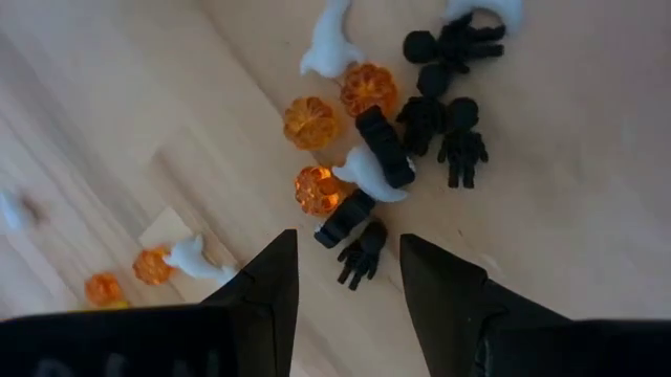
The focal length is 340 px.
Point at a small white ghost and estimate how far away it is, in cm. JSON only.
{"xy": [331, 52], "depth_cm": 13.4}
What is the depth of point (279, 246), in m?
0.088
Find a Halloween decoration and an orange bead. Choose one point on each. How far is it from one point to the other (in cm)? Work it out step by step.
Halloween decoration: pixel (360, 256), depth ≈ 15.5 cm
Orange bead: pixel (369, 89), depth ≈ 13.5 cm
Gap across the image ≈ 7.0 cm
Depth gap = 15.5 - 13.5 = 2.0 cm
Total distance = √(gap across the image² + depth gap²) = √(7.0² + 2.0²) = 7.3 cm
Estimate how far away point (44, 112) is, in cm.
21.2
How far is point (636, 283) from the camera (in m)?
0.131
